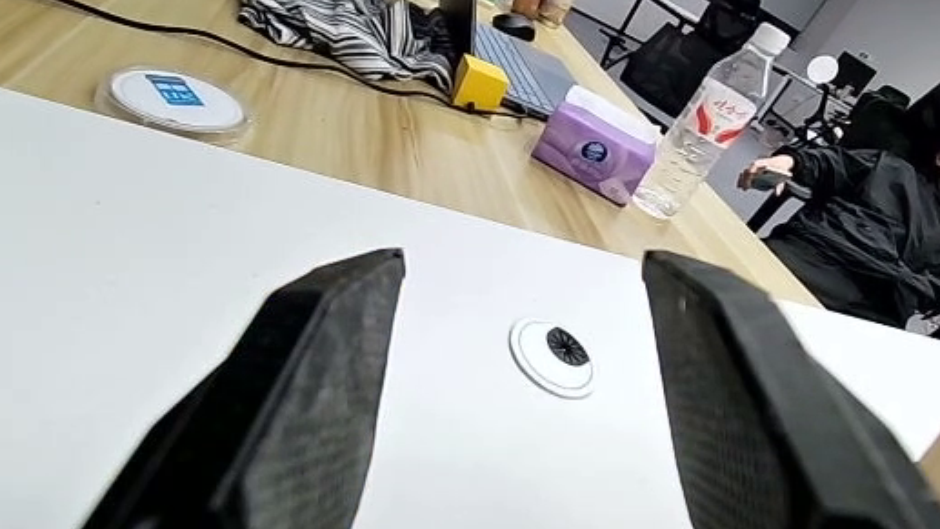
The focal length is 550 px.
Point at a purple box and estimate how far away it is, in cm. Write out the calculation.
Pixel: (591, 142)
Edge pixels: (550, 118), (647, 172)
Span in pixels = sqrt((647 - 550)^2 + (172 - 118)^2) = 111 px
True span ≈ 12.0 cm
Depth = focal length * true span / span in pixels = 550 * 12.0 / 111 = 59.5 cm
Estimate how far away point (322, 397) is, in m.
0.066
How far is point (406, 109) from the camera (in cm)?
53.8
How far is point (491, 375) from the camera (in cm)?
29.6
